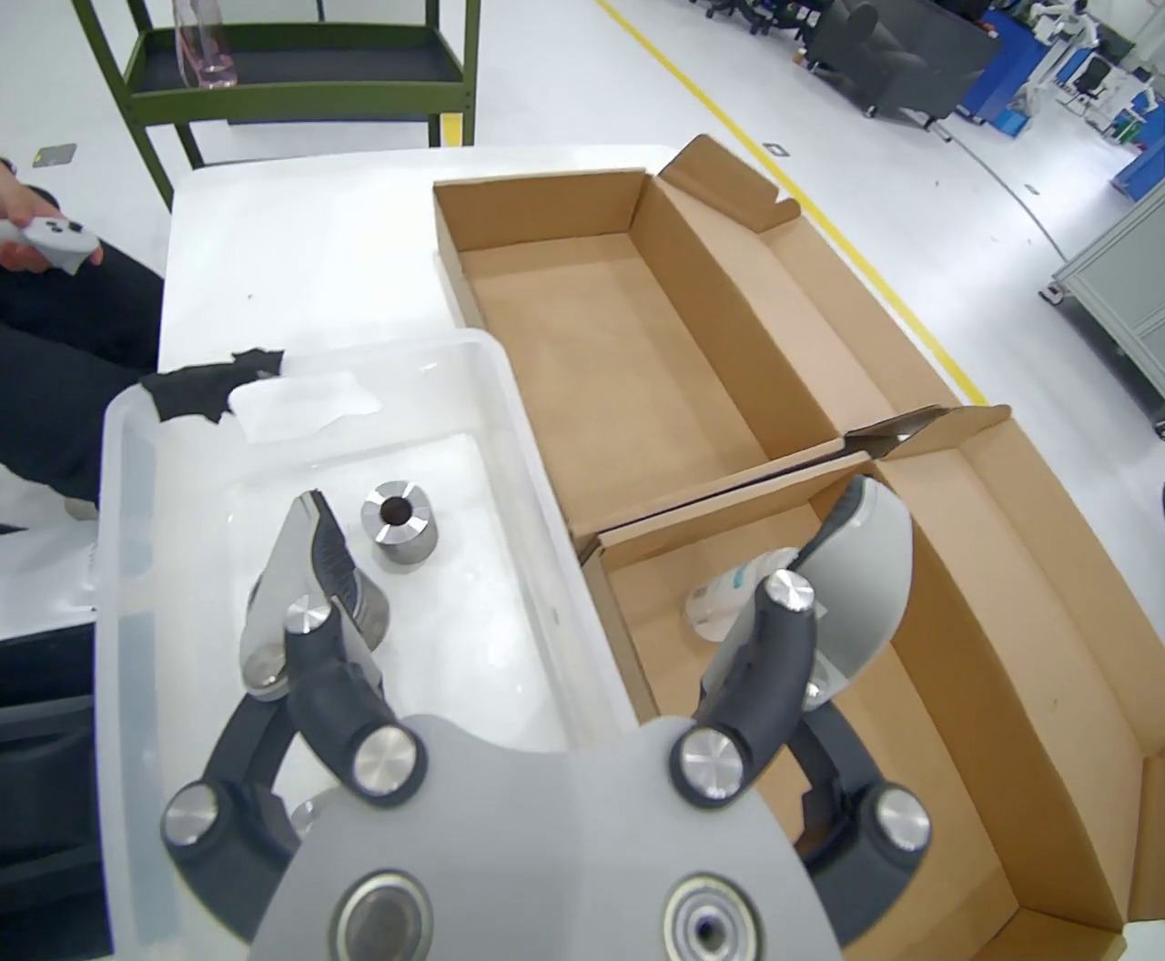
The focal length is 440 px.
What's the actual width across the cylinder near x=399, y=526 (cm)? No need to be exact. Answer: 4 centimeters or so.
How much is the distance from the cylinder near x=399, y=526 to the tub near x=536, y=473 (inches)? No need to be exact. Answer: It comes to 3 inches.
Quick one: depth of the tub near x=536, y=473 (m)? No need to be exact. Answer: Roughly 0.22 meters.
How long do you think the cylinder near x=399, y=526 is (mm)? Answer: I'd put the cylinder near x=399, y=526 at 55 millimeters.
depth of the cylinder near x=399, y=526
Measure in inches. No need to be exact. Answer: The depth is 10 inches.
